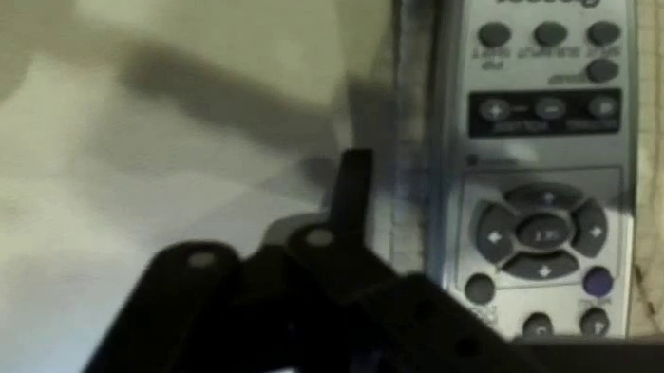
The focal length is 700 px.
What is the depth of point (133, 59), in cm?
16.1
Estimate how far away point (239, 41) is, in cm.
16.5
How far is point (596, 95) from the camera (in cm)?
15.6
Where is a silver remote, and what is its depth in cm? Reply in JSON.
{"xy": [531, 228], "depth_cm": 16.0}
